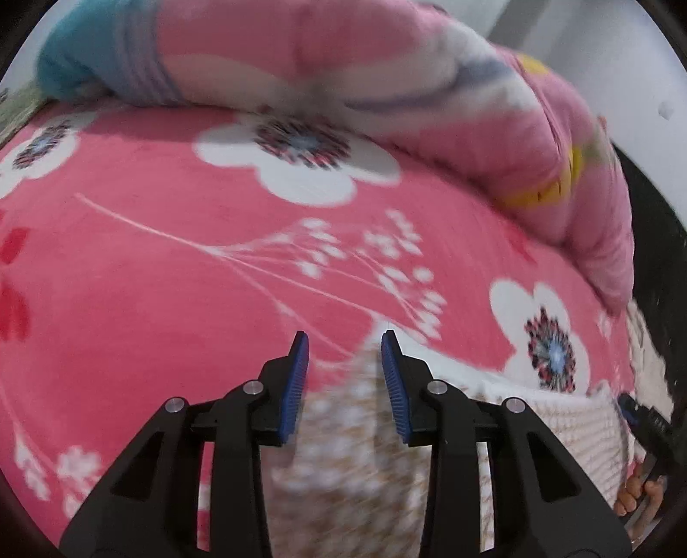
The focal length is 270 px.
sensor-to-surface at [468, 224] distance: 30.6 centimeters.
sensor-to-surface at [465, 420] distance: 6.2 centimeters.
sensor-to-surface at [414, 394] distance: 7.9 centimeters.
sensor-to-surface at [160, 259] distance: 15.2 centimeters.
